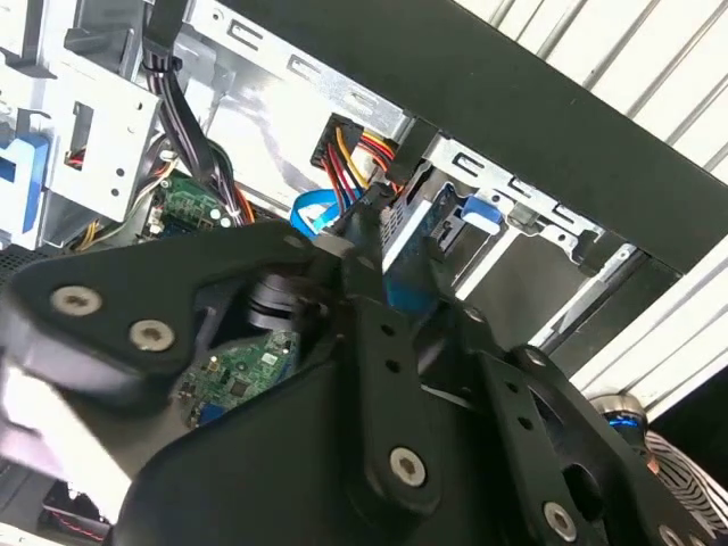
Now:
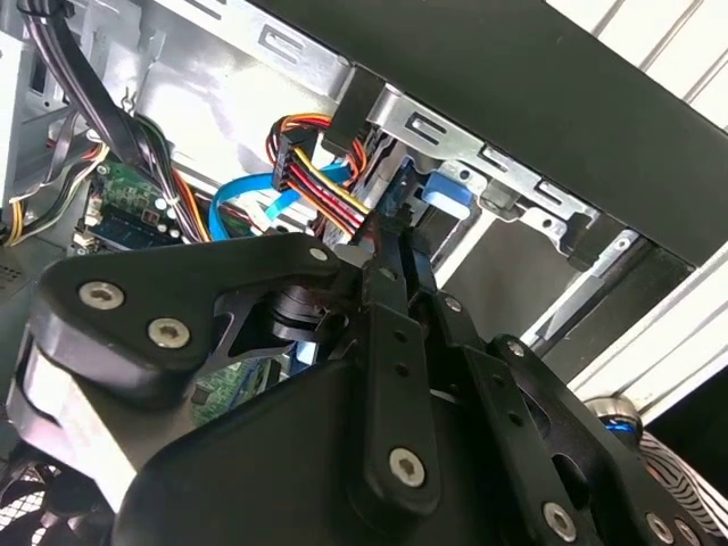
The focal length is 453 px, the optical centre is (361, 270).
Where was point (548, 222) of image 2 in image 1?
[563, 236]
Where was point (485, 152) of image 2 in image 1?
[513, 183]
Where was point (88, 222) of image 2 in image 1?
[152, 230]
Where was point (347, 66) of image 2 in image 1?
[409, 117]
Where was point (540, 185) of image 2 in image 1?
[557, 208]
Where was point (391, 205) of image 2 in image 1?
[431, 220]
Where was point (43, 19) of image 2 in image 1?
[161, 74]
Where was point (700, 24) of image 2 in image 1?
[696, 59]
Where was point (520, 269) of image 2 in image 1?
[537, 274]
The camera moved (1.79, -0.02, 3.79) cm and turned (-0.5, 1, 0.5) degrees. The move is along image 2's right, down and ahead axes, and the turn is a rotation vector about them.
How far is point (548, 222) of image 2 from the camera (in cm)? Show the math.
Match in image 1: (563, 236)
Lens distortion: small
Without the rotation = (563, 236) rotated by (0.5, -1, -0.5) degrees = (553, 231)
Shift in y = 231 - 222 = 9 px, too small to triangulate
Depth ≈ 15.9 cm
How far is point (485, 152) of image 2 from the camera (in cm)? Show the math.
Match in image 1: (513, 183)
Lens distortion: small
Without the rotation = (513, 183) rotated by (0.5, -1, -0.5) degrees = (504, 178)
Shift in y = 178 - 152 = 26 px
Pixels from centre = 178 - 270 = -92 px
Depth = (focal length × move down - pixels from centre × move ahead) / shift = (453 × (-0.02) - (-92) × 3.79) / 26 = (-9.06 - (-348.68)) / 26 = 339.62 / 26 = 13.1 cm
